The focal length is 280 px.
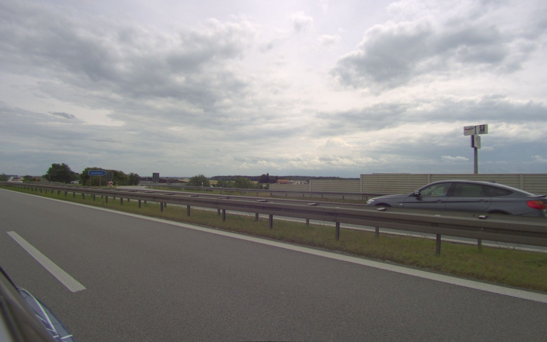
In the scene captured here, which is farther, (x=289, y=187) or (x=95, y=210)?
(x=289, y=187)

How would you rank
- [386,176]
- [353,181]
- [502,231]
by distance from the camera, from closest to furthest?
1. [502,231]
2. [386,176]
3. [353,181]

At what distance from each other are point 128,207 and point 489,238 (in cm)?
1421

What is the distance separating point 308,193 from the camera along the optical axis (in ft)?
82.7

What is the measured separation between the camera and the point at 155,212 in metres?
11.9

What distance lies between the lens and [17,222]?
9.49m

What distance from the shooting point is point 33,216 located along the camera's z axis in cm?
1102

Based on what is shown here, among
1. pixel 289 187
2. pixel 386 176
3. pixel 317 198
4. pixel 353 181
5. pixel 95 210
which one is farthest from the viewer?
pixel 289 187

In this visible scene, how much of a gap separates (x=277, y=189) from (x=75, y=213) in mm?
19626

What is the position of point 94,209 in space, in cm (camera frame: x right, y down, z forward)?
(-833, 181, 1355)

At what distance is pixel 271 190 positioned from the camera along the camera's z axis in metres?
29.9

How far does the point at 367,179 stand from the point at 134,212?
699 inches

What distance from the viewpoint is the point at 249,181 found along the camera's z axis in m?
55.2

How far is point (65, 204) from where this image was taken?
1586 centimetres

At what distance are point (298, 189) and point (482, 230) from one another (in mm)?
23174

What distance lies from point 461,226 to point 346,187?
789 inches

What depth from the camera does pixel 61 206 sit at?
14772 millimetres

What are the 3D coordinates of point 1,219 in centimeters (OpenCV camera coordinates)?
(-981, 174, 1043)

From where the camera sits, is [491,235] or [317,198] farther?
[317,198]

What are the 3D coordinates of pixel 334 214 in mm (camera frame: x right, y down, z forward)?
(1407, 926, 6132)

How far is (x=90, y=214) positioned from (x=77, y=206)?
14.5 feet

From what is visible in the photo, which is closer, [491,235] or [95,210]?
[491,235]

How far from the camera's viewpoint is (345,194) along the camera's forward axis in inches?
905
